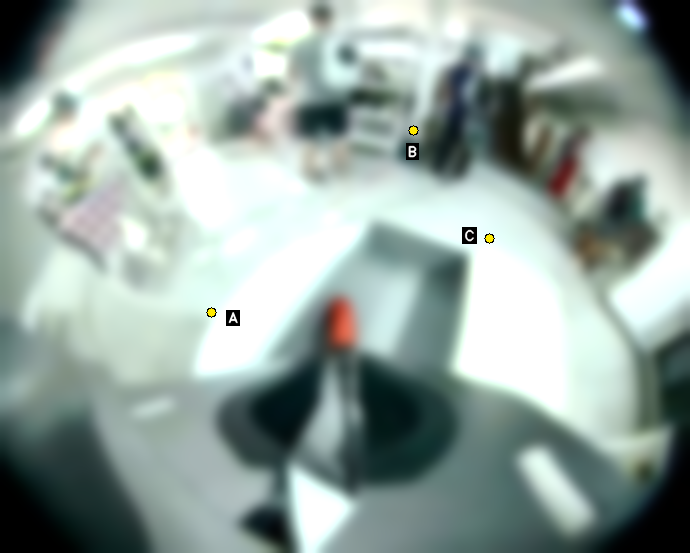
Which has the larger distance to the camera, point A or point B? point B
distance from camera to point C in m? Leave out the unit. 1.35
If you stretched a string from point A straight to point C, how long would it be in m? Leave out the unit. 2.32
